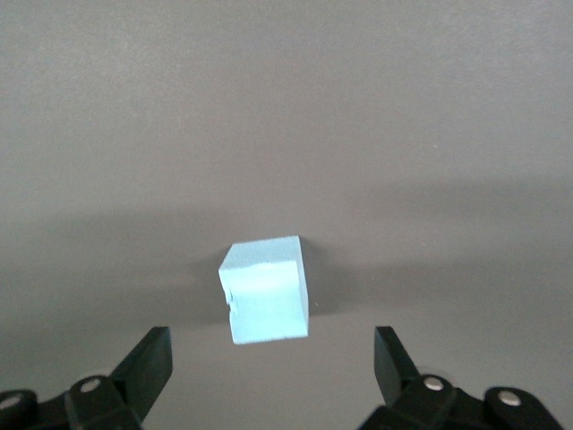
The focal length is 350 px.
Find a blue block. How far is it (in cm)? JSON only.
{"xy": [261, 272], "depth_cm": 25.3}
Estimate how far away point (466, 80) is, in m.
0.27
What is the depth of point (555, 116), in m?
0.28
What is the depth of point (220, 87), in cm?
27.3
